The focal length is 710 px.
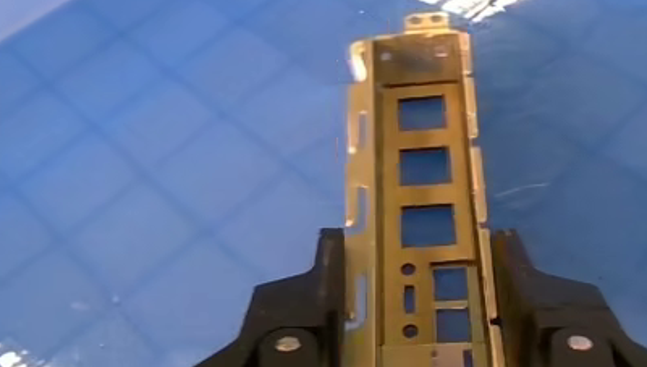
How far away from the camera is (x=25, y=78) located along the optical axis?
11.69 inches

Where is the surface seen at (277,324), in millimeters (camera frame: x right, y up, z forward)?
(-8, -26, 128)

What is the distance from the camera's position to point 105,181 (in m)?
0.255

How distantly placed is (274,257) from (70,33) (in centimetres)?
15.3

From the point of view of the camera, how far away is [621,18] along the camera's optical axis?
0.848ft

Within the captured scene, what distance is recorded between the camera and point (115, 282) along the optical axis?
0.228m

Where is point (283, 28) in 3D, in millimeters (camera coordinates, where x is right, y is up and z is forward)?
(-15, 61, 288)

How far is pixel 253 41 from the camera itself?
0.287 meters

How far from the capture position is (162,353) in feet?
0.687

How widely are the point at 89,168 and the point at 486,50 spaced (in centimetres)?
15.0

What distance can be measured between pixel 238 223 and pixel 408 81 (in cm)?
7.1

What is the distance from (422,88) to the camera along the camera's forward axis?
221 millimetres

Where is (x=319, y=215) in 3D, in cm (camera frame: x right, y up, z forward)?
(-0.1, -1.1, 22.9)

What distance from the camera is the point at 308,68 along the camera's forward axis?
0.272 metres

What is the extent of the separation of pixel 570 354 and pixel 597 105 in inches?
5.65

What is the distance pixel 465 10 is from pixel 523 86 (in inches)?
1.82

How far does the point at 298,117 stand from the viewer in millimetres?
258
